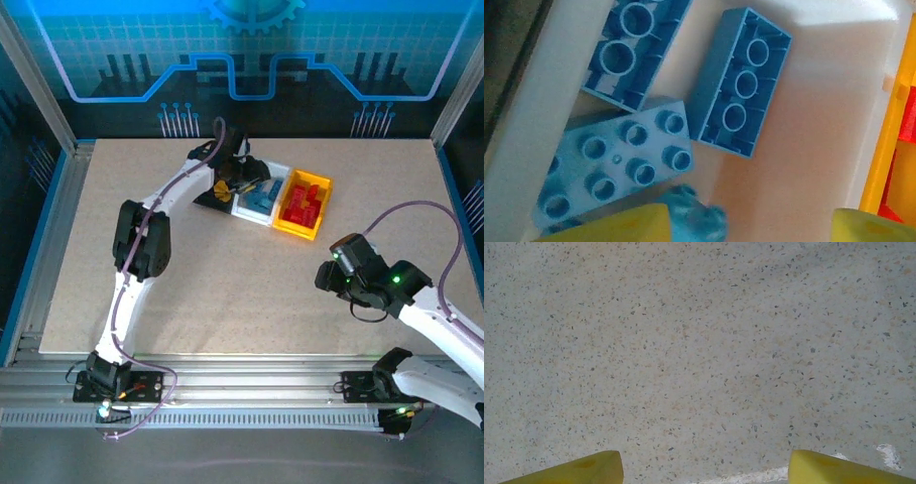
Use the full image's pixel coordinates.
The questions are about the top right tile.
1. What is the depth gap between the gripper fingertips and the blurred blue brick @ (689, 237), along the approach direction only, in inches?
1.4
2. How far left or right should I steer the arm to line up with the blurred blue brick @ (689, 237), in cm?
left 2.4
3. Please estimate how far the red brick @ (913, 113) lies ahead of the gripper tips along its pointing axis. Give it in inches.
4.8
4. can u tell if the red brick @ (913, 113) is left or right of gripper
right
